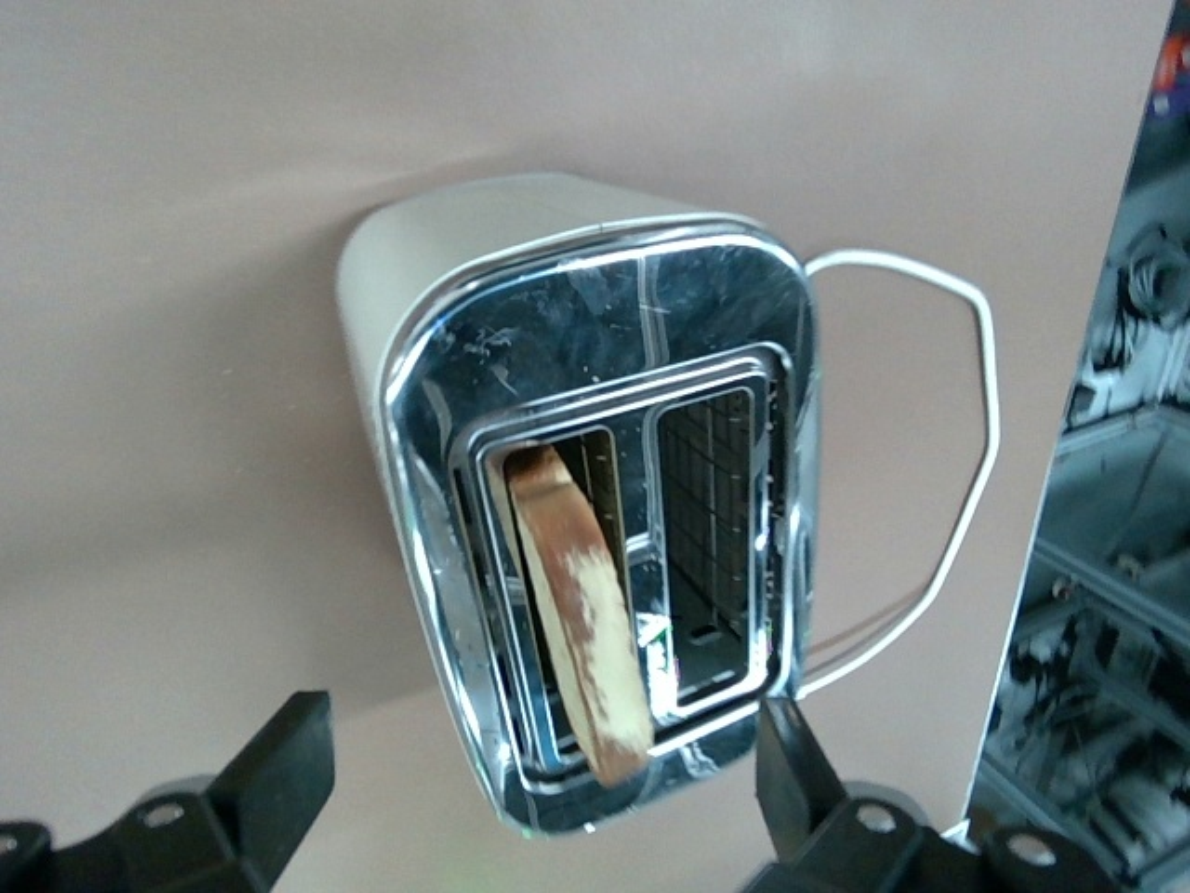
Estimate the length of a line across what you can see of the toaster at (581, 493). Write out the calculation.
Real size ~ 15.2 cm
Endpoints: (399, 535), (817, 439)
Size in the image = sqrt((817 - 399)**2 + (535 - 439)**2) = 429 px
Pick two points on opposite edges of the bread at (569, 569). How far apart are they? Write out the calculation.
Real size ~ 10.5 cm
Endpoints: (535, 448), (629, 776)
Size in the image = sqrt((629 - 535)**2 + (776 - 448)**2) = 341 px
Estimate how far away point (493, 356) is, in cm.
20.2
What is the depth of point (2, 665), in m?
0.359
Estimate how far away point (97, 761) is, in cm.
39.9
